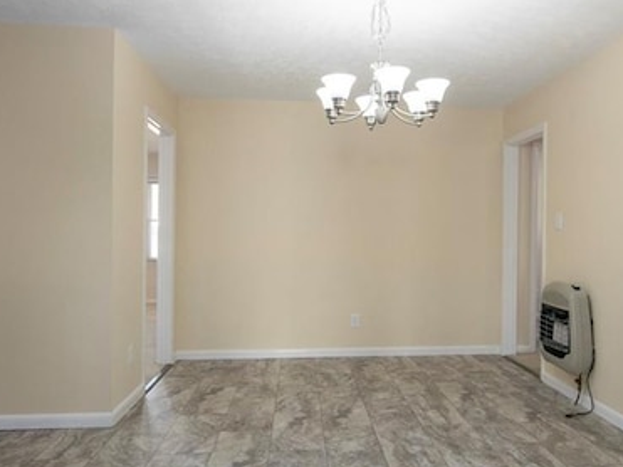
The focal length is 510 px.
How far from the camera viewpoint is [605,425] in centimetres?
316

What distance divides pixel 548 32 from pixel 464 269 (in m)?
2.60

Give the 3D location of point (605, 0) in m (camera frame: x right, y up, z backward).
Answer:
(1.56, 1.23, -2.51)

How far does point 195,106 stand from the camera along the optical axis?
4.89 meters

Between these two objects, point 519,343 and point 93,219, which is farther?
point 519,343

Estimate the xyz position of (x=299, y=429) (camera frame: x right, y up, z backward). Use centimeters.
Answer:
(-6, -119, -321)

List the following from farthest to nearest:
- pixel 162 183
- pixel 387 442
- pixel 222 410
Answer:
1. pixel 162 183
2. pixel 222 410
3. pixel 387 442

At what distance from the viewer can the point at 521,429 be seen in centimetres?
312

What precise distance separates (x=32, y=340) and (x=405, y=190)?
3.29m

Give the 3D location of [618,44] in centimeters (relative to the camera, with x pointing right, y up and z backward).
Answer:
(196, 120, -303)

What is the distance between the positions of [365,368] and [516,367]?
1.37 metres

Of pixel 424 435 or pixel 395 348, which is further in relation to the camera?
pixel 395 348

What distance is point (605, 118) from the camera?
3.21 metres

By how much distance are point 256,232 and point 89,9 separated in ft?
8.17

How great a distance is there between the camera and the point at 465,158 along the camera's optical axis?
4.97 metres

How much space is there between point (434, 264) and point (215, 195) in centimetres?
223

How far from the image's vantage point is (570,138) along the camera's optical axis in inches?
145

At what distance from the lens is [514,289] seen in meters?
4.97

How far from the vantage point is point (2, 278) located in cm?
326

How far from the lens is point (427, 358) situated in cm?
486

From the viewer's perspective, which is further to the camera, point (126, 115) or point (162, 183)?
point (162, 183)

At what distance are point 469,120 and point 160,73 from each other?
293cm

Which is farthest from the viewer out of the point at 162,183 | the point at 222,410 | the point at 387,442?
the point at 162,183
